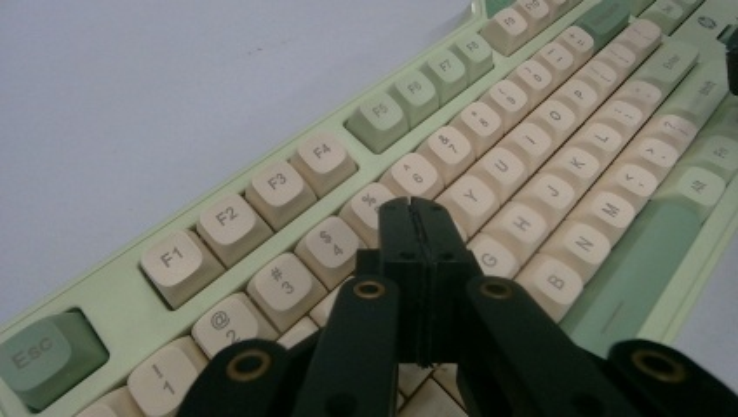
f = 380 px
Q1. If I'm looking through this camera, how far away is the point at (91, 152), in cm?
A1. 17.5 cm

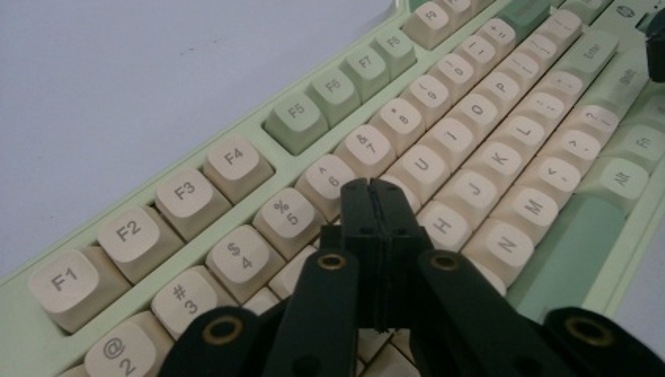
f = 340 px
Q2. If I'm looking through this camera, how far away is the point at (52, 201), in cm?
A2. 14.5 cm

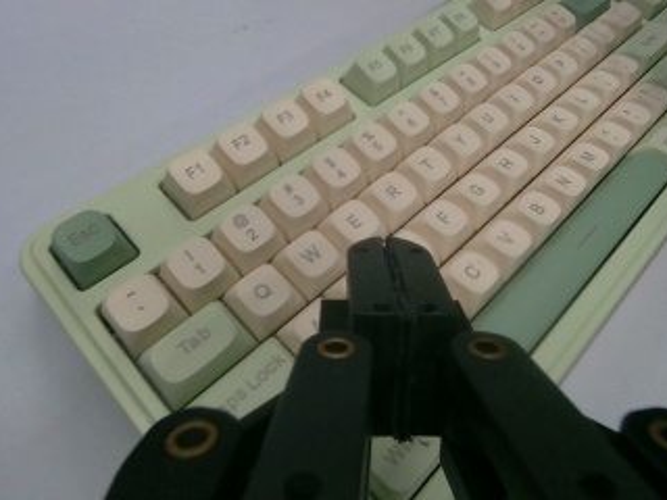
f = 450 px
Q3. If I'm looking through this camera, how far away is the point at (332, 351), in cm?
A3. 7.3 cm

